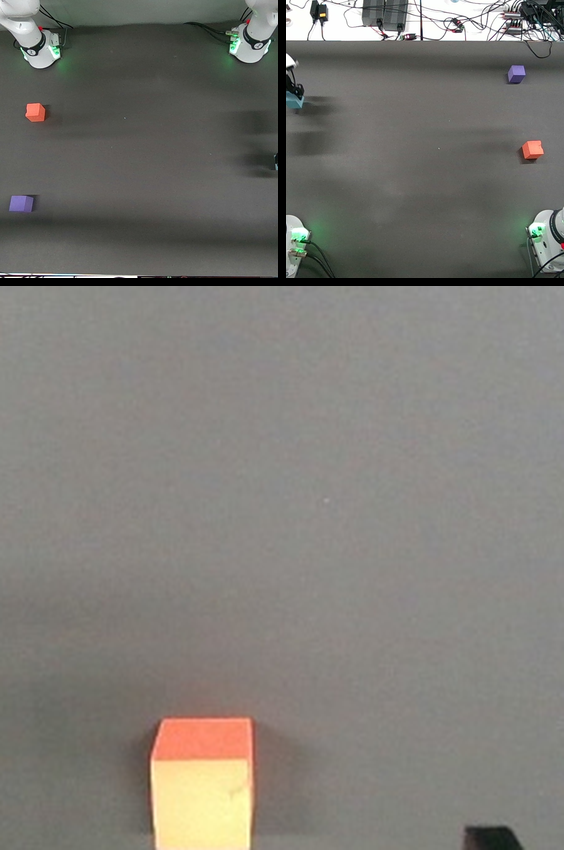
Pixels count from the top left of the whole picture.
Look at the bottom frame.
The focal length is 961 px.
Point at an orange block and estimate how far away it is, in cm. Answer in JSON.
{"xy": [203, 794], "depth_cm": 58.4}
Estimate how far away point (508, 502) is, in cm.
59.5
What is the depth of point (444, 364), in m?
0.578
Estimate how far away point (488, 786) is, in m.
0.636
